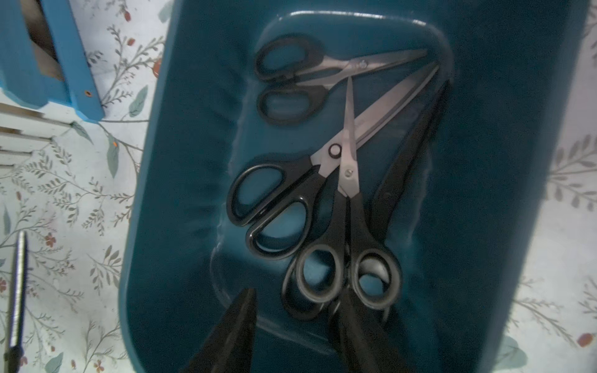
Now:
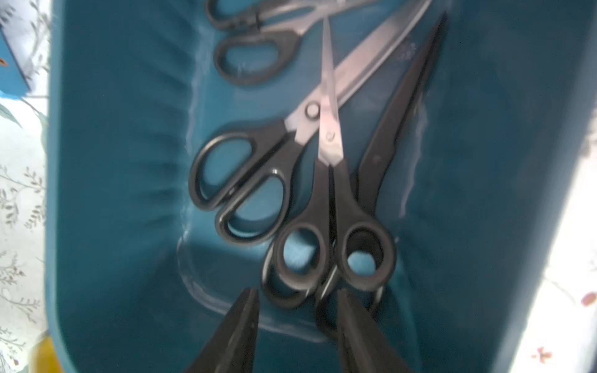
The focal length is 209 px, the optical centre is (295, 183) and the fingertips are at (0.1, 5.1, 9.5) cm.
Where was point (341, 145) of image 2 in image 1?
[358, 180]
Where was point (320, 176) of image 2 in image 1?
[338, 205]
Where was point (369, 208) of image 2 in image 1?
[380, 237]
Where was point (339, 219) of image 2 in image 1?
[353, 243]
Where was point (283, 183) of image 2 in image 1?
[306, 208]
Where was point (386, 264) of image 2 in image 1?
[393, 287]
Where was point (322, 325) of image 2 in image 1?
[333, 341]
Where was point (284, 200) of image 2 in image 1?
[306, 223]
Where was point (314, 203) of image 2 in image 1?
[332, 228]
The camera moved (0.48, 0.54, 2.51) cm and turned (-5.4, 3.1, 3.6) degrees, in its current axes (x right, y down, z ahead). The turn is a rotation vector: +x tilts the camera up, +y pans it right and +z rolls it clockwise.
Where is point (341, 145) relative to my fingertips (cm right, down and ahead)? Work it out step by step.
In image 1: (358, 180)
Lens distortion: small, but non-square pixels can throw off triangulation
Depth ≈ 11.8 cm
Right of the camera = (x - centre x) * depth / focal length = (341 - 295) * 11.8 / 209 = 2.6 cm
Down from the camera = (y - centre y) * depth / focal length = (145 - 183) * 11.8 / 209 = -2.1 cm
Offset = (right, down, depth) - fingertips = (2.6, -2.1, 11.8) - (0.1, 5.1, 9.5) = (2.5, -7.2, 2.3) cm
Between the fingers? no
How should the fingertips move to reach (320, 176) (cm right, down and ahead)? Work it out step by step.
In image 1: (338, 205)
Lens distortion: small, but non-square pixels can throw off triangulation
Depth ≈ 11.8 cm
Right of the camera = (x - centre x) * depth / focal length = (320 - 295) * 11.8 / 209 = 1.4 cm
Down from the camera = (y - centre y) * depth / focal length = (176 - 183) * 11.8 / 209 = -0.4 cm
Offset = (right, down, depth) - fingertips = (1.4, -0.4, 11.8) - (0.1, 5.1, 9.5) = (1.3, -5.5, 2.3) cm
Between the fingers? no
